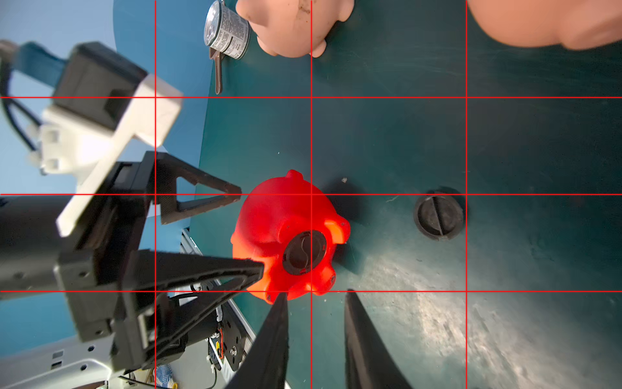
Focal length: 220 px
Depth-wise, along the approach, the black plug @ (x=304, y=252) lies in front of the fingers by 8 centimeters.
